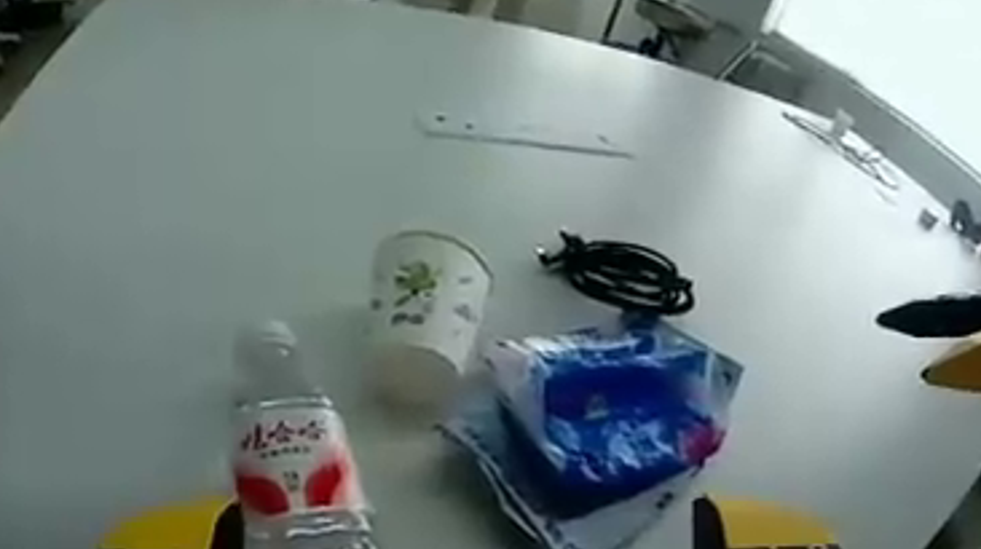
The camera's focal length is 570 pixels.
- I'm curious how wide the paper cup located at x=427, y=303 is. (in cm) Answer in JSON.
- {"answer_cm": 5.9}
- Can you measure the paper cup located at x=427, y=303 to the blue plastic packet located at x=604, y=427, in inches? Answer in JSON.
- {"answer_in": 4.6}
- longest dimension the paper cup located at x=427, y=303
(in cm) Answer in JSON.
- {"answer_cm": 9.9}
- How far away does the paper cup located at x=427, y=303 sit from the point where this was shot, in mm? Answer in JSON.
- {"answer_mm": 290}
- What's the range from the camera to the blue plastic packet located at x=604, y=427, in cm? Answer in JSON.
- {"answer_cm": 29.3}
